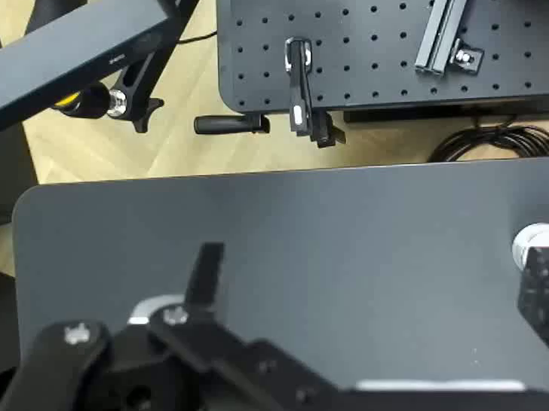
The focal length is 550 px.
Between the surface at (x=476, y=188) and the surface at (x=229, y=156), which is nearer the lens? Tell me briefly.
The surface at (x=476, y=188), by the look of it.
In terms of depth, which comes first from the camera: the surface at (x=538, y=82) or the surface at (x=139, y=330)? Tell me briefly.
the surface at (x=139, y=330)
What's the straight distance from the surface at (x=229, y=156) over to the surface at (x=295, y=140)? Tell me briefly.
About 18 centimeters.
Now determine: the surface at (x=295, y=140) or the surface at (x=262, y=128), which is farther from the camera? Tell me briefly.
The surface at (x=295, y=140), I'd say.
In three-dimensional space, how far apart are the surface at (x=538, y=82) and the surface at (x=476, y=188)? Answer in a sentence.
The distance is about 12 centimeters.
